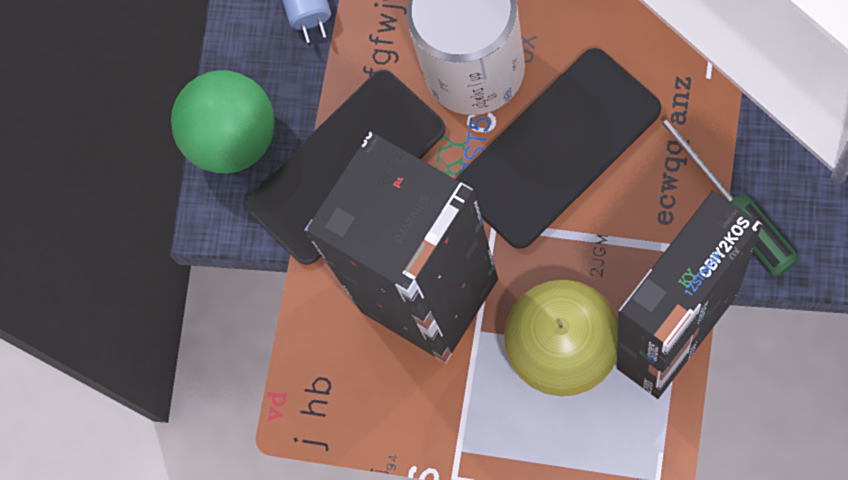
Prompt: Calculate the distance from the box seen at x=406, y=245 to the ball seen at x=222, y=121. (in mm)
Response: roughly 245 millimetres

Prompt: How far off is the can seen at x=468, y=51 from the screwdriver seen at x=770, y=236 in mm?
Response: roughly 242 millimetres

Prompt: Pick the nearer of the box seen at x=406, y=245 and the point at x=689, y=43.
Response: the box seen at x=406, y=245

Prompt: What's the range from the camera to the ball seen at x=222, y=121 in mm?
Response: roughly 1068 millimetres

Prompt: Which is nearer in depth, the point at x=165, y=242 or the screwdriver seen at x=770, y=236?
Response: the screwdriver seen at x=770, y=236

